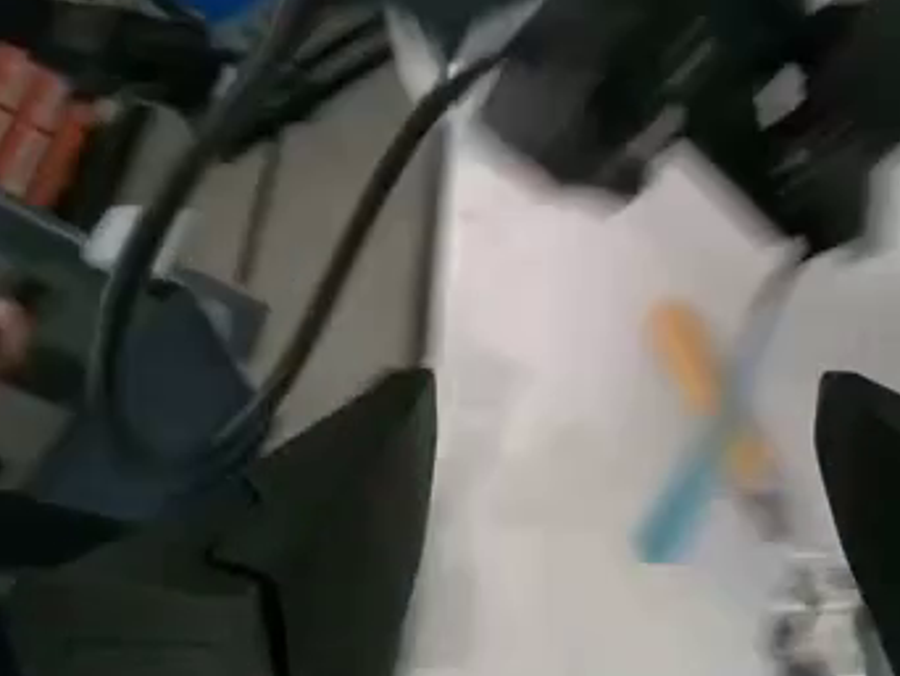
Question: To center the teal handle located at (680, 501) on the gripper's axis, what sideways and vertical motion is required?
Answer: 1.5 in to the right, 5.8 in down

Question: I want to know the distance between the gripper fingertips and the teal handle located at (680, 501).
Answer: 9.3 in

